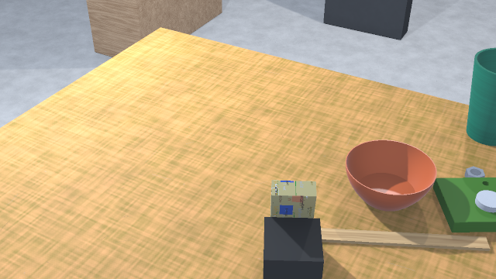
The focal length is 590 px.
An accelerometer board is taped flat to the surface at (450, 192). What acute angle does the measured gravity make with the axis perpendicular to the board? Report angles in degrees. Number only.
0
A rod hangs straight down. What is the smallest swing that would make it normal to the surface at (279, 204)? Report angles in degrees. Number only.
76
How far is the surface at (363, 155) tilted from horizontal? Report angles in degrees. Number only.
68
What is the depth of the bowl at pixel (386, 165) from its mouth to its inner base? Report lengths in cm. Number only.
3.6
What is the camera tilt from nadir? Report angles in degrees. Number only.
55
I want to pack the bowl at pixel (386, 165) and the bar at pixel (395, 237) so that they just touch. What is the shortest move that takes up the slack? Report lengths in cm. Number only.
2.7
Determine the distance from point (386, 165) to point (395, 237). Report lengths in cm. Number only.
11.0
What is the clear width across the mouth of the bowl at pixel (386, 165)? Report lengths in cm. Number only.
9.7
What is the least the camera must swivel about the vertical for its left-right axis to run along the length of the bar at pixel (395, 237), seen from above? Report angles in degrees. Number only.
4
